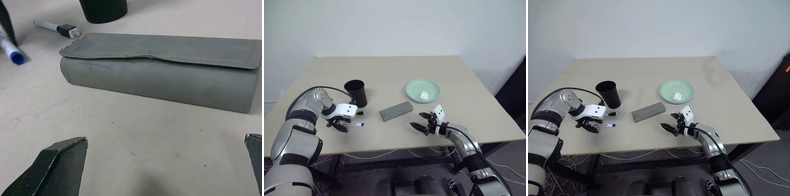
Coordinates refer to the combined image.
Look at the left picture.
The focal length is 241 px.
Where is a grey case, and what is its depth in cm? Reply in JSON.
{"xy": [160, 64], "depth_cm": 16.0}
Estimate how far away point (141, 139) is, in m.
0.153
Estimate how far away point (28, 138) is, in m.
0.172
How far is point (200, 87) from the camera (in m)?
0.154
